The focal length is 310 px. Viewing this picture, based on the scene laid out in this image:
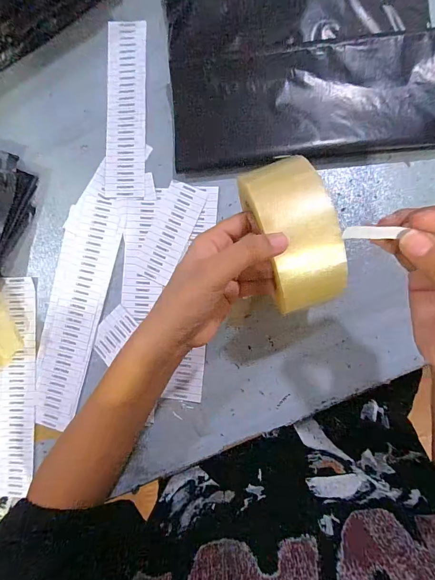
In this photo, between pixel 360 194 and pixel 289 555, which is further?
pixel 360 194

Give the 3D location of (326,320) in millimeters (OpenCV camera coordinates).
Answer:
(113, 32, 317)

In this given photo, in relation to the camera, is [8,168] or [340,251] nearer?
[340,251]

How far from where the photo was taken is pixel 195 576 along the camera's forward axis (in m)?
0.205

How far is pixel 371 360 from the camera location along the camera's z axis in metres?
0.312

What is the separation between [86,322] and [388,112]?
38.2 centimetres

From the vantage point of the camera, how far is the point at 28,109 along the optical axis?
1.151ft

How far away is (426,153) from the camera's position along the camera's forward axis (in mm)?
317

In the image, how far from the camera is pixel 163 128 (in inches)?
13.33

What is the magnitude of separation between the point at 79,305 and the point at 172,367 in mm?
157

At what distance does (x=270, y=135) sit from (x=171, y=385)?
0.923 feet

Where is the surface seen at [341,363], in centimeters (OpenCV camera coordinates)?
(12.7, 7.5, 31.5)

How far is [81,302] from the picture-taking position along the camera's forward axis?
337 mm

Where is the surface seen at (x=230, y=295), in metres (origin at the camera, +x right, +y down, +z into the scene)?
(0.011, 0.004, 0.256)

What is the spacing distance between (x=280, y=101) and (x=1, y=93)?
12.33 inches

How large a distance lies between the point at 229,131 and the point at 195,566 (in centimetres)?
37.8

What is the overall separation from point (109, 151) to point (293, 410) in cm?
34.2

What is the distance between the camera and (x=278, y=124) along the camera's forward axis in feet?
1.047

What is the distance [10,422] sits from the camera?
33.9 centimetres

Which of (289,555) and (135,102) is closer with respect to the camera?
(289,555)

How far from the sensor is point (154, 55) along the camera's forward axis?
34.2cm
